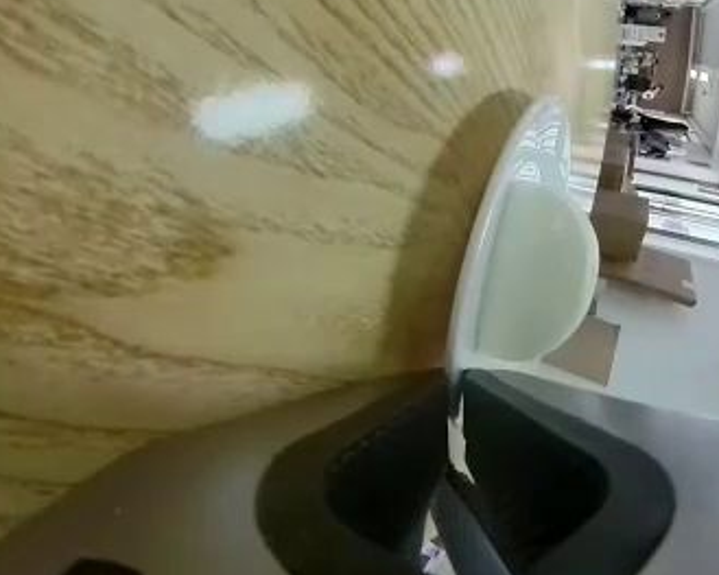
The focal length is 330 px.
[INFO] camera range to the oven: Can't see any oven.
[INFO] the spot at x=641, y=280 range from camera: 200.2 cm.
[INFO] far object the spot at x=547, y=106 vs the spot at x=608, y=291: The spot at x=608, y=291.
